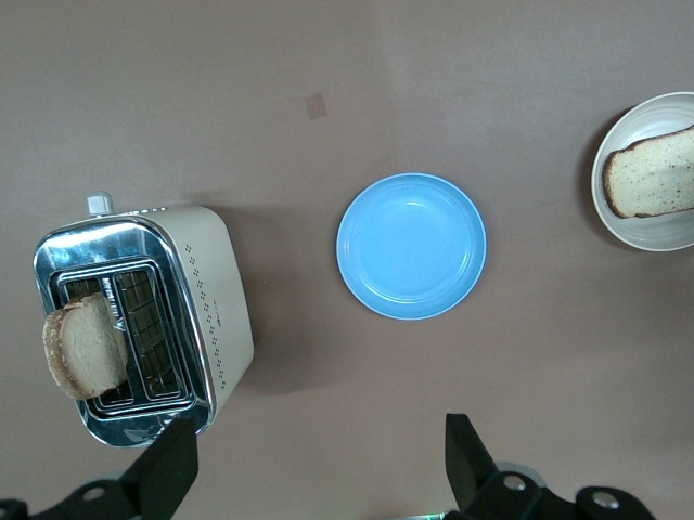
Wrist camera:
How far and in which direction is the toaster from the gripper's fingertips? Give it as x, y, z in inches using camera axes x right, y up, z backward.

(-6.9, 2.4, -9.8)

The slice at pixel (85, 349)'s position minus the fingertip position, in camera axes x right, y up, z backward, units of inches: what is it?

(-9.8, -0.8, -9.6)

